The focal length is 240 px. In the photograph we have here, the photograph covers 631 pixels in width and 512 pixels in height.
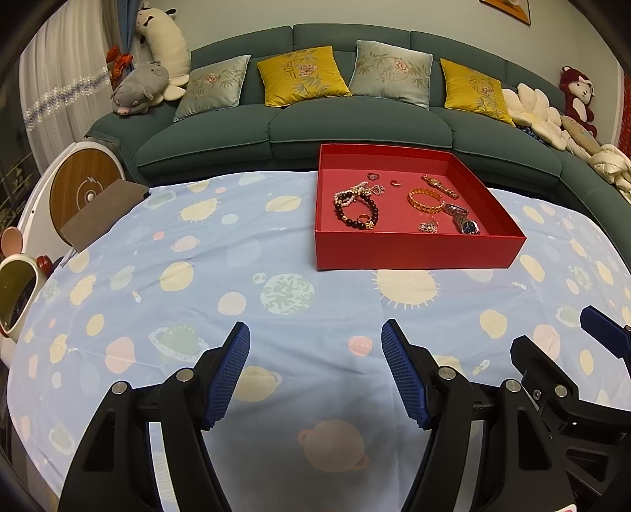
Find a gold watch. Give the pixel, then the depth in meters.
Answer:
[438, 185], 0.358 meters

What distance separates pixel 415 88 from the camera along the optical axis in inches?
35.49

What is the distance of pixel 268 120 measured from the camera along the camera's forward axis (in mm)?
823

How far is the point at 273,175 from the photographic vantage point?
0.404 m

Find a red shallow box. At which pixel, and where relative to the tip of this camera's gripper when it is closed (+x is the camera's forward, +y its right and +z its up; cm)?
(414,248), offset (8.9, 9.3, 5.0)

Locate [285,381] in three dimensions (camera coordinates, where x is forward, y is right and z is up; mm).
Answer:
(173, -24, -90)

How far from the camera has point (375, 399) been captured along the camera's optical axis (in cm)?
15.8

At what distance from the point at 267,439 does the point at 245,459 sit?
25 millimetres

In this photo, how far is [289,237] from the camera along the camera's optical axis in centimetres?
28.8

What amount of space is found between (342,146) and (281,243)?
0.212m

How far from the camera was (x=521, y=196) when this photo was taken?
35.2 cm

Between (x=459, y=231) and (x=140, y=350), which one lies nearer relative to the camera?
(x=140, y=350)

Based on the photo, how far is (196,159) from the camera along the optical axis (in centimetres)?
86.4

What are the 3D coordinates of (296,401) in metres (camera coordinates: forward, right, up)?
(0.161, -0.015, -0.101)

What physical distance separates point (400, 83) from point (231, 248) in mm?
1186

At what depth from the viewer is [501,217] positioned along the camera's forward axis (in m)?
0.244

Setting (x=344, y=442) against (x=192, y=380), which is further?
(x=344, y=442)

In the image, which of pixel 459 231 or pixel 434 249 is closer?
pixel 434 249

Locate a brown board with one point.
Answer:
[102,212]

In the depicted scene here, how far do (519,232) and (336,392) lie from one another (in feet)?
0.860

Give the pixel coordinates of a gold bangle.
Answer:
(425, 200)

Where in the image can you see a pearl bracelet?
[361,186]

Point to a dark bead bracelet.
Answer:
(357, 212)
